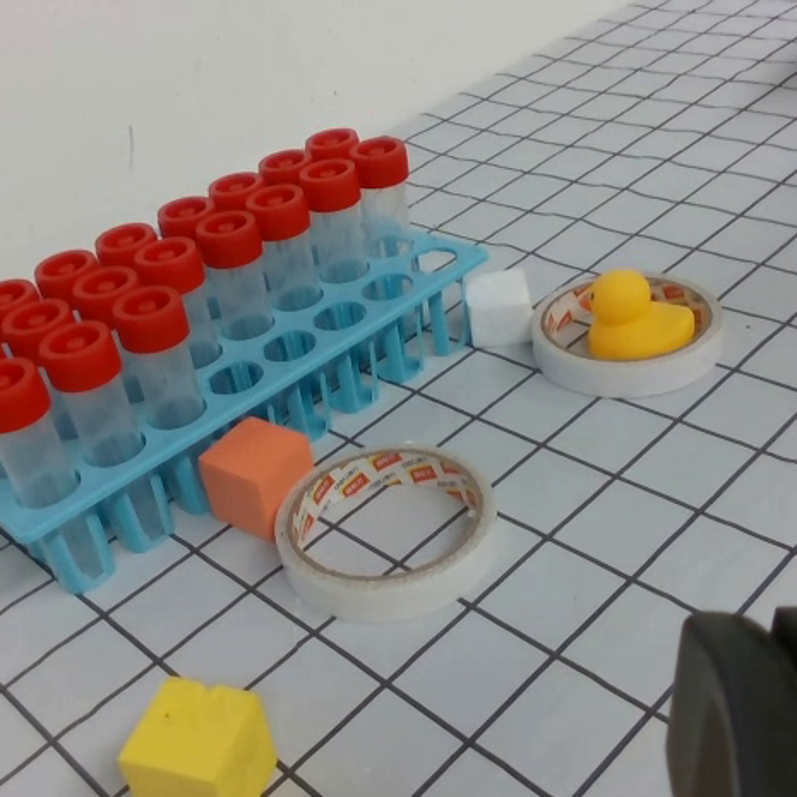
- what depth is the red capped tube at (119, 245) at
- Around 473 mm
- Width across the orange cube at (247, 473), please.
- Around 39 mm
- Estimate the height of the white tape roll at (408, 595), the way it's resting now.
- Around 17 mm
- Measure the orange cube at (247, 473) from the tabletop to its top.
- Around 37 mm
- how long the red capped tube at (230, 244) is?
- Around 59 mm
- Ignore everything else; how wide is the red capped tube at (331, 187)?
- Around 26 mm
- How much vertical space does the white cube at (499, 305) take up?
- Around 29 mm
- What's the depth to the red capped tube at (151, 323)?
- Around 416 mm
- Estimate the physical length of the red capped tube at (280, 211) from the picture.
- Around 61 mm
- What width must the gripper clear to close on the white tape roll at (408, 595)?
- Around 88 mm
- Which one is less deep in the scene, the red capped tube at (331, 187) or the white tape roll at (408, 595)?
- The white tape roll
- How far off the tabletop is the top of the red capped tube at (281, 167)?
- Around 109 mm
